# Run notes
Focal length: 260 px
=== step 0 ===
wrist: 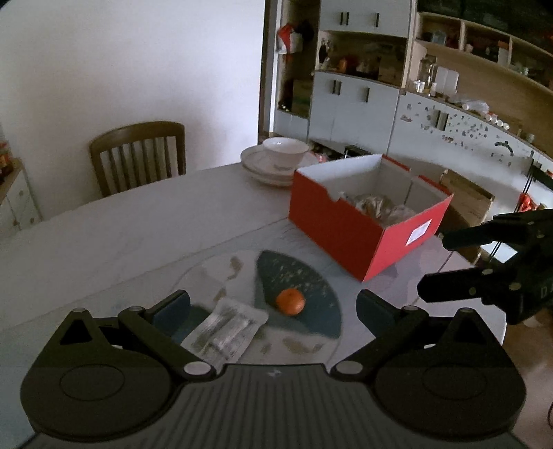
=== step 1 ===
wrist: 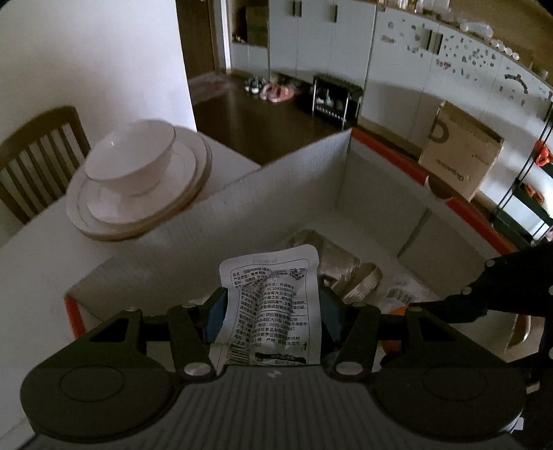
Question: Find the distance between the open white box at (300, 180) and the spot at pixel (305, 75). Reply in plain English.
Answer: approx 83.6 inches

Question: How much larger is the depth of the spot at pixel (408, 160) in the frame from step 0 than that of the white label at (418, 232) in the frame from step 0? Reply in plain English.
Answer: The gap is 59.6 inches.

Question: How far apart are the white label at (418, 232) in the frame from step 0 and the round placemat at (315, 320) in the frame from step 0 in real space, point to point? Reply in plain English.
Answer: It's about 10.2 inches.

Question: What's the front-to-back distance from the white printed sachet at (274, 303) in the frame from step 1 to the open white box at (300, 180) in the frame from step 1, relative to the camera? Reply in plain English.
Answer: It's 3.3 inches farther away.

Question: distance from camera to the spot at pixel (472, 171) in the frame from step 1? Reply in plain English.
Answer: 46.4 inches, roughly.

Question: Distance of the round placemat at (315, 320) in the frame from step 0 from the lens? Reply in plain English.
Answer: I'd say 13.4 inches.

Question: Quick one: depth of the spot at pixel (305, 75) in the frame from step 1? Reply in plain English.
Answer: Estimated at 75.5 inches.

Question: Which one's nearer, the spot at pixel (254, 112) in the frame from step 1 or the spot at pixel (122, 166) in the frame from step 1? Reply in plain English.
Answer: That would be the spot at pixel (122, 166) in the frame from step 1.

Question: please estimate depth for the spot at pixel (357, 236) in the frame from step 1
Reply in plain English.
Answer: I'd say 11.4 inches.

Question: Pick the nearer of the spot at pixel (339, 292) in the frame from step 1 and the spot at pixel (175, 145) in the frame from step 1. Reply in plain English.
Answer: Pretty sure it's the spot at pixel (339, 292) in the frame from step 1.

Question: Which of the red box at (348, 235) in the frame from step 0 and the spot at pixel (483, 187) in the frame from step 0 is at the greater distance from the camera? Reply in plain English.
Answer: The spot at pixel (483, 187) in the frame from step 0 sits farther back.

